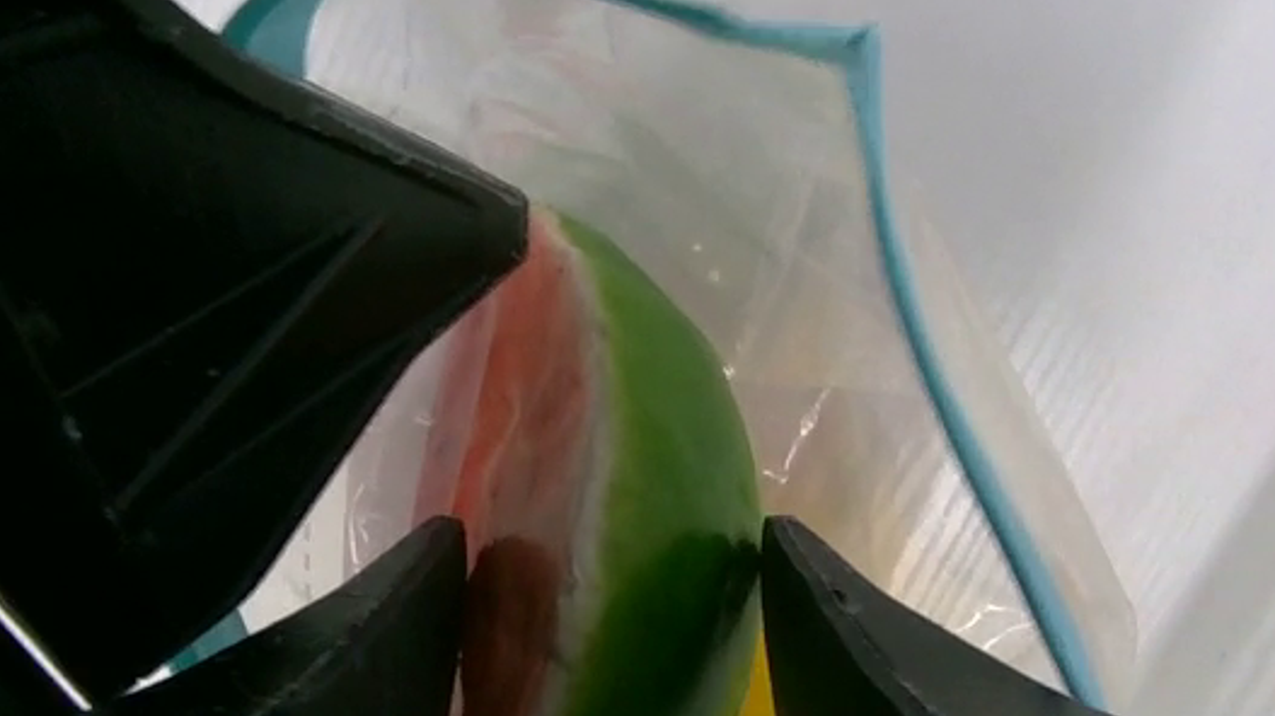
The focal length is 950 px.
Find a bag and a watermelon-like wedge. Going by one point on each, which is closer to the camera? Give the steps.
Bag: pixel (712, 136), depth ≈ 20.9 cm
Watermelon-like wedge: pixel (589, 458), depth ≈ 12.0 cm
Depths: 12.0 < 20.9
Closer: watermelon-like wedge
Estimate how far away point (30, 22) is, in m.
0.064
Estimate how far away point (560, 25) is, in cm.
20.8
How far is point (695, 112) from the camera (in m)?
0.209
